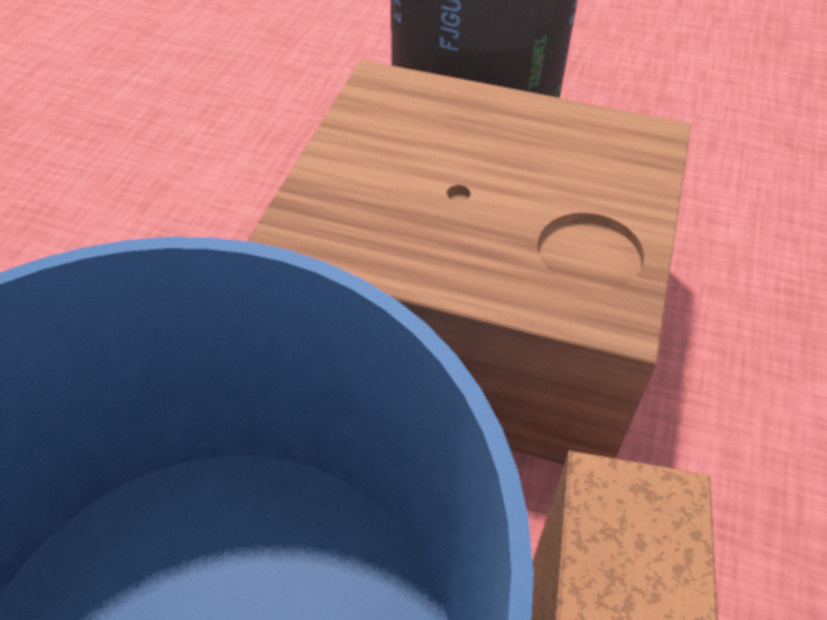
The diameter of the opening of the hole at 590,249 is 0.030 m.
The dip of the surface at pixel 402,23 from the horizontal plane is 90 degrees.
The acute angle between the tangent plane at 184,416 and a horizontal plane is 86 degrees.
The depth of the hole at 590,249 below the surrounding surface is 0.004 m.
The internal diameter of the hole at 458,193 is 0.007 m.
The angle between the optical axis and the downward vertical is 39 degrees.
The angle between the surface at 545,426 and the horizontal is 90 degrees.
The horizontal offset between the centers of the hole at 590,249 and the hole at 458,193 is 0.043 m.
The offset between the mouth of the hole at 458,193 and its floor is 0.003 m.
